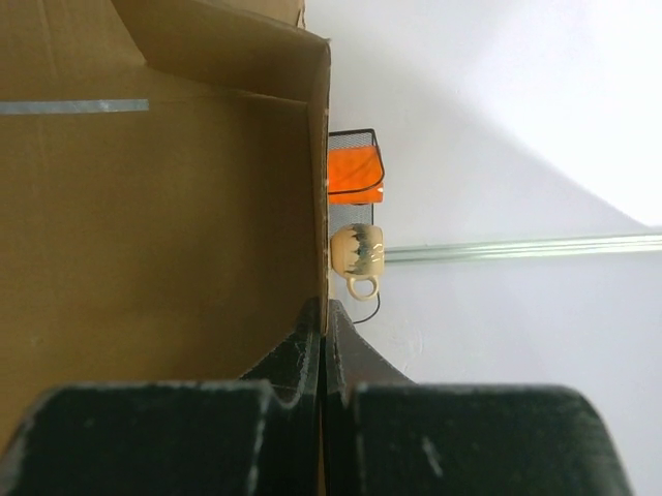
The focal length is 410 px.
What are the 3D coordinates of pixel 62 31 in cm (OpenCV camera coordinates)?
(-10.0, -8.2, 15.0)

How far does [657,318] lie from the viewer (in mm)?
760

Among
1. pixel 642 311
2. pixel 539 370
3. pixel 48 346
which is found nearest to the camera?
pixel 48 346

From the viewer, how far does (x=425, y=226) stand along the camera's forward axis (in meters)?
0.855

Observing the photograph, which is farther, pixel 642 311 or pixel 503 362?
pixel 642 311

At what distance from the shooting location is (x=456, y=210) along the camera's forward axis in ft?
2.710

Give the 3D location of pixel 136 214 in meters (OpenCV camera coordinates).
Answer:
(-0.076, -0.014, 0.158)

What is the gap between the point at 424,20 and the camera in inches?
23.03

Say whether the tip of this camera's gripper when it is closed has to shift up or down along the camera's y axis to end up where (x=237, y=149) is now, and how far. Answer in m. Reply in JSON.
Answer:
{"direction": "up", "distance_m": 0.062}

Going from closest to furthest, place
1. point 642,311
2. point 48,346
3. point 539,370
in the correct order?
point 48,346, point 539,370, point 642,311

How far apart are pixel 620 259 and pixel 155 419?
1051mm

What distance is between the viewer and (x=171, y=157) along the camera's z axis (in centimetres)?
16.2

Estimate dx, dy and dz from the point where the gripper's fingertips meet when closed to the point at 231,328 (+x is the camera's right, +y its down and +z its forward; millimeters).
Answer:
(-37, 11, 12)

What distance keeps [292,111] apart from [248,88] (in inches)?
0.83

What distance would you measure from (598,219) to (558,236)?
0.083 meters

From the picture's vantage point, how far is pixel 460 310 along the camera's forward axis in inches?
30.88

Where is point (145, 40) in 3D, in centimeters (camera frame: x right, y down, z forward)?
(-6.9, -7.8, 15.0)

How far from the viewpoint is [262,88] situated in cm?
16.0

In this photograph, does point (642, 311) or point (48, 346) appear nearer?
point (48, 346)

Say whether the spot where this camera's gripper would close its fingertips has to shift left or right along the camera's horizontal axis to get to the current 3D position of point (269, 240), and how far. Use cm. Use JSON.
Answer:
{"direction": "left", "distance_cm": 2.2}

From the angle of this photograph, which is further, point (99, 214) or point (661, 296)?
point (661, 296)

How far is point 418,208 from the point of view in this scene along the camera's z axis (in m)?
0.822

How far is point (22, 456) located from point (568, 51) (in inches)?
30.52

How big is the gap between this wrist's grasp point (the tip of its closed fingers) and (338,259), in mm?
544

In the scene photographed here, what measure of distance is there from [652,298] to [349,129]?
0.684 metres

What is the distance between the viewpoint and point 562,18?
1.921 feet

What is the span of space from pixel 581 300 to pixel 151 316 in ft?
2.816
